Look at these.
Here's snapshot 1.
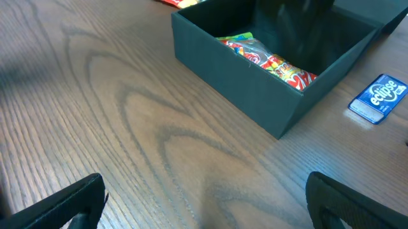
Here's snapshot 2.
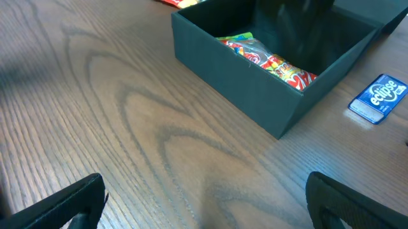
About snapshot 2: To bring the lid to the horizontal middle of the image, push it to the left.
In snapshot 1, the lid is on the right.
